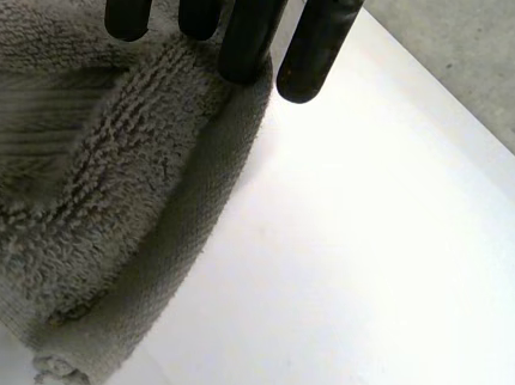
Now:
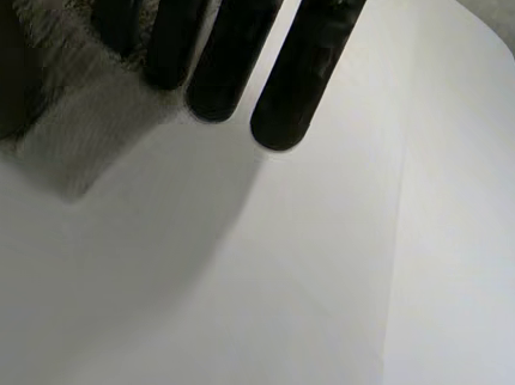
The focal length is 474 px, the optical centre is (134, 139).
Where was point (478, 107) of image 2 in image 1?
out of view
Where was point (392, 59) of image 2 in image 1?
[514, 297]
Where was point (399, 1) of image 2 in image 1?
[508, 207]
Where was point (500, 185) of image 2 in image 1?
out of view
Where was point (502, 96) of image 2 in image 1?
out of view
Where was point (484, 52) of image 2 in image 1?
out of view
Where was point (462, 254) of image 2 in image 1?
out of view
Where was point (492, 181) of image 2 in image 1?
out of view
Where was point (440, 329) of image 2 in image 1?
out of view
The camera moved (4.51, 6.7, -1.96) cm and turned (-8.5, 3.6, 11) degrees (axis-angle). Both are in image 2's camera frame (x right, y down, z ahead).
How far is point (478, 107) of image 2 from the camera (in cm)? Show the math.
Match in image 1: out of view, so can't triangulate
Depth by eye: about 36.3 cm
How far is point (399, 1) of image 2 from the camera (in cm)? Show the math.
Match in image 1: (508, 207)
Lens distortion: small
Without the rotation = (508, 207) rotated by (8.5, -3.6, -11) degrees = (461, 69)
Shift in y = 69 - 1 = 68 px
Pixels from centre = 69 - 139 = -70 px
Depth = (focal length * move down - pixels from centre * move ahead) / shift = (474 * 6.7 - (-70) * (-1.96)) / 68 = (3175.8 - 137.2) / 68 = 3038.6 / 68 = 44.7 cm
